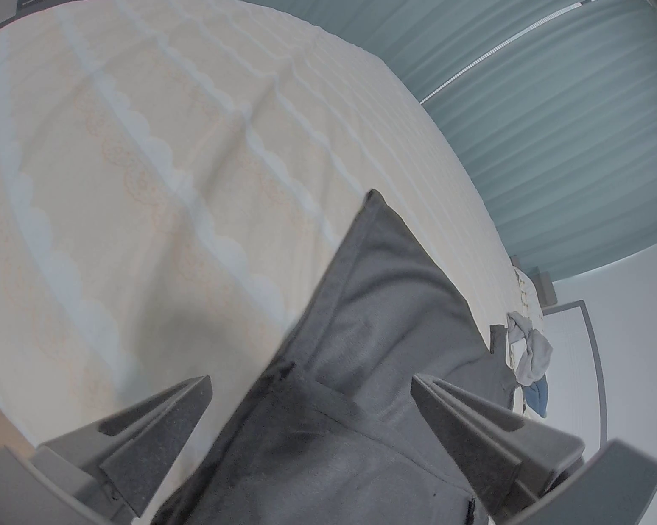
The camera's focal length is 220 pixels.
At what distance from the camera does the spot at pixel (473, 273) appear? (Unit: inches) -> approx. 16.2 inches
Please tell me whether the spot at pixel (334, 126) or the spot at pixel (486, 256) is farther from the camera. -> the spot at pixel (486, 256)
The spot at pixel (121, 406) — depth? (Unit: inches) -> approx. 2.2 inches
